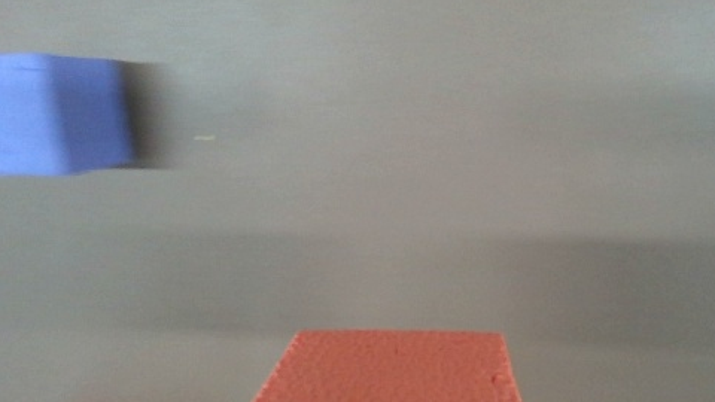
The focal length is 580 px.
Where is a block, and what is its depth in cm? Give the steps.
Pixel: (32, 113)
Edge pixels: (42, 54), (42, 174)
Apparent size = 174 - 54 = 120 px
Physical size ≈ 5.8 cm
Distance from the camera = focal length × physical size / apparent size = 580 × 5.8 / 120 = 28.0 cm
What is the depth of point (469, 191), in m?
0.333
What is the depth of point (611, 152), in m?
0.321
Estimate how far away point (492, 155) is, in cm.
32.7
